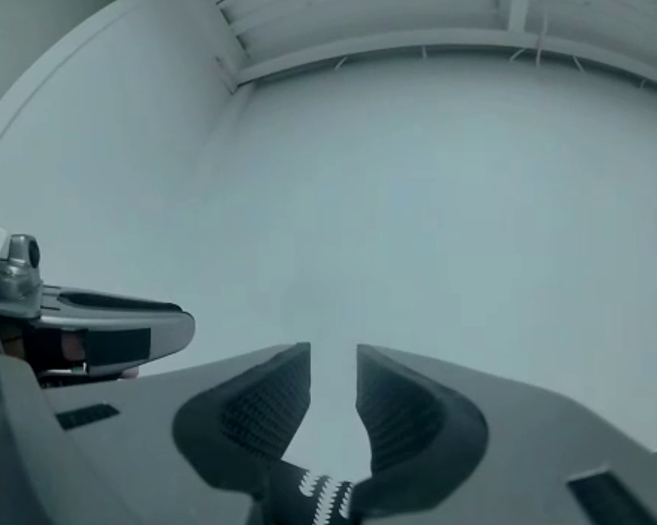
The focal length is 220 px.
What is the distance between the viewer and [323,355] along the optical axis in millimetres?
710

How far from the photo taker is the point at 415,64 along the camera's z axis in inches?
40.39

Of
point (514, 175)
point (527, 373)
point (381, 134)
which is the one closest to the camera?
point (527, 373)

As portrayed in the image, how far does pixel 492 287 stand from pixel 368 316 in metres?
0.403

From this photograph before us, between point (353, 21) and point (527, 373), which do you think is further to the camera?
point (353, 21)

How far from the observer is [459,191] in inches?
28.96

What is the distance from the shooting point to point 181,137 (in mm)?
1096

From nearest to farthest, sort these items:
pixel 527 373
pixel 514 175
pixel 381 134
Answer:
pixel 527 373
pixel 514 175
pixel 381 134

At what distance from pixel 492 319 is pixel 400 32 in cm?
156.0

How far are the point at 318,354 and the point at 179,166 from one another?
50.30 inches

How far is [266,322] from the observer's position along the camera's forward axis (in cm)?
80.9

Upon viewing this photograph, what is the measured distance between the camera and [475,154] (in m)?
0.755

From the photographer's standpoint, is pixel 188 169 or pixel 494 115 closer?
pixel 494 115

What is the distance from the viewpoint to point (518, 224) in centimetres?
63.2

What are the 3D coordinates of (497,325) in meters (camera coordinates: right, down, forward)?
(0.499, 0.204, 0.572)

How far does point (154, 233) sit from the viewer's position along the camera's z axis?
107.6cm

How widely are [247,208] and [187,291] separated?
481 millimetres

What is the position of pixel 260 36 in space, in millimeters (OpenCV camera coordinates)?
(-513, -1561, 1097)

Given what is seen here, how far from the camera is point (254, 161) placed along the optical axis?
110.7 cm

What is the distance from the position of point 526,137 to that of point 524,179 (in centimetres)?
25.9

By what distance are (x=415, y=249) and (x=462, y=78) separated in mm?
1103

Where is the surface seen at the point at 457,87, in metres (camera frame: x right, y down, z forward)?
(0.697, -0.933, 0.887)

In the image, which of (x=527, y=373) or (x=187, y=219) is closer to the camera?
(x=527, y=373)
